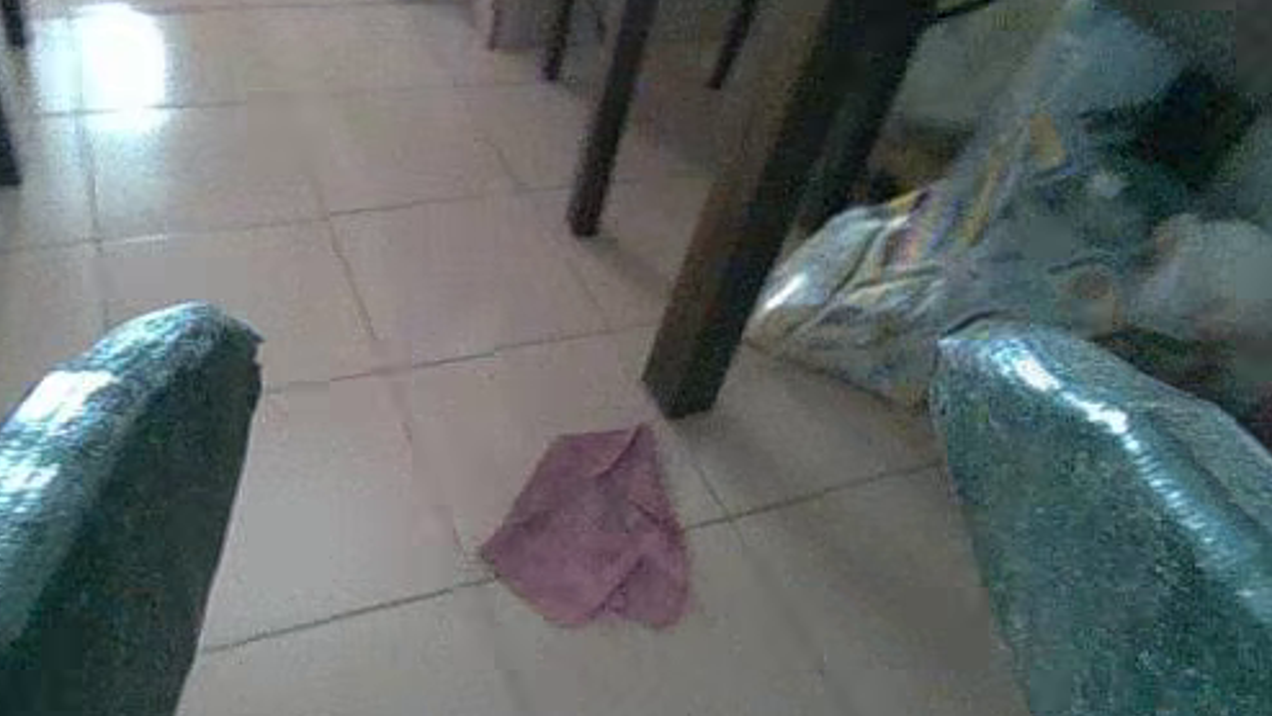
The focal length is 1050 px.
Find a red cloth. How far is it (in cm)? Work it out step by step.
Pixel: (588, 544)
Edges: (482, 550), (678, 522)
Size in pixels = √((678 − 482)² + (550 − 522)²) = 198 px
True size ≈ 20.7 cm
Depth = focal length × true size ÷ size in pixels = 1050 × 20.7 ÷ 198 = 109.8 cm
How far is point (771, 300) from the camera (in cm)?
128.7
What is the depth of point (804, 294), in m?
1.254
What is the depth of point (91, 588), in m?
0.068
